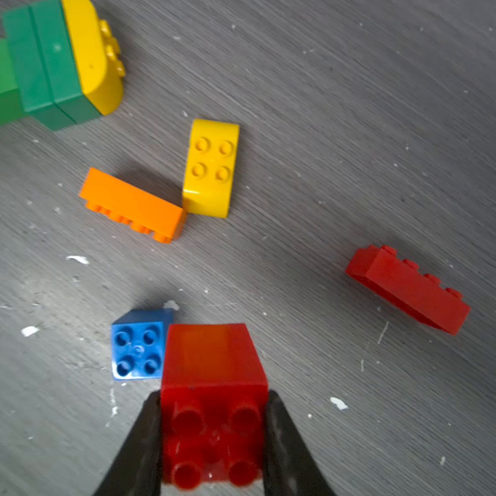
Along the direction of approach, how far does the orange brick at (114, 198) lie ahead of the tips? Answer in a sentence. Counting only the direction the gripper points, the orange brick at (114, 198) is ahead of the jaw tips by 10.8cm.
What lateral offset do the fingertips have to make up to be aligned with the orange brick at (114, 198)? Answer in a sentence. The lateral shift required before the jaws line up with the orange brick at (114, 198) is 6.4cm left.
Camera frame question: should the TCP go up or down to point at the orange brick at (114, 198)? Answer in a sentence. In this camera frame, the fingers aim at the orange brick at (114, 198) once they move up.
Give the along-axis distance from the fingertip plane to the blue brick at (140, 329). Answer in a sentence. The blue brick at (140, 329) lies ahead of the gripper tips, along the gripper axis, by 6.8cm.
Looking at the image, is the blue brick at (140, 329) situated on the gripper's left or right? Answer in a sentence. Relative to the end effector, the blue brick at (140, 329) falls on the left.
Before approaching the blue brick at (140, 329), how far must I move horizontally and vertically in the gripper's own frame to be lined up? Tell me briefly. It's 4.6cm left and 3.2cm down.
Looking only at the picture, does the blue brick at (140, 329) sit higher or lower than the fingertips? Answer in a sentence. The blue brick at (140, 329) is higher in the picture.
